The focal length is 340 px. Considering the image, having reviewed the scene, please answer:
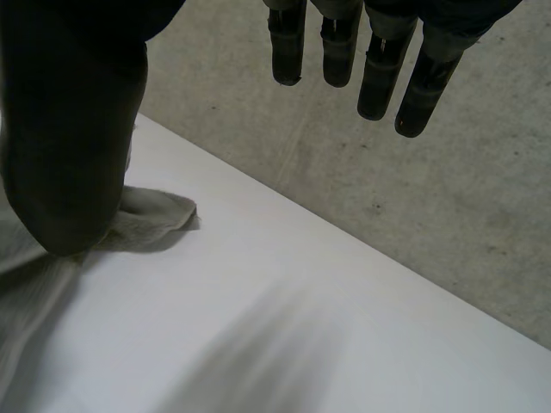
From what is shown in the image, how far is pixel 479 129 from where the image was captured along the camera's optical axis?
0.557m

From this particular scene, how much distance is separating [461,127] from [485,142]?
0.044 meters

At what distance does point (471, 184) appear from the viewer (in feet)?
1.891

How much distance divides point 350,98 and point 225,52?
0.296 m

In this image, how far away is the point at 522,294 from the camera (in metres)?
0.573

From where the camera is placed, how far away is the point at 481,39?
0.531m

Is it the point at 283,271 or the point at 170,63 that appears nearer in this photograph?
the point at 283,271

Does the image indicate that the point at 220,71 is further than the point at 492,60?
Yes

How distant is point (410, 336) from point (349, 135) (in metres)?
0.369

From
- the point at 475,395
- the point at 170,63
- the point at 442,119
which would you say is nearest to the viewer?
the point at 475,395

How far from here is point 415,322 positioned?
0.502 m

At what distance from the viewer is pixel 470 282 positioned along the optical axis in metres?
0.605

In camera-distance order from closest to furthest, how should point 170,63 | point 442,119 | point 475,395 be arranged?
1. point 475,395
2. point 442,119
3. point 170,63

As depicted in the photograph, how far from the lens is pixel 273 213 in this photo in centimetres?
63.7

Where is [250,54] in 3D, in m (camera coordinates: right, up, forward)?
(-0.045, 0.313, 0.709)

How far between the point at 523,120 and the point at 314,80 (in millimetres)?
356

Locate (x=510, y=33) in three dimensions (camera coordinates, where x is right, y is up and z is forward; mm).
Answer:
(365, 262, 515)

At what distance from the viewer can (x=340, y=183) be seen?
67.8 cm

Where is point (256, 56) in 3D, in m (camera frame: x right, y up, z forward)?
(-0.034, 0.307, 0.705)

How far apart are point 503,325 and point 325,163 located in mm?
430

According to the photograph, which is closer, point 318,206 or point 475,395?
point 475,395

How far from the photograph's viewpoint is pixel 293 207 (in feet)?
2.281

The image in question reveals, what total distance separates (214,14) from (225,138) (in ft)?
0.868
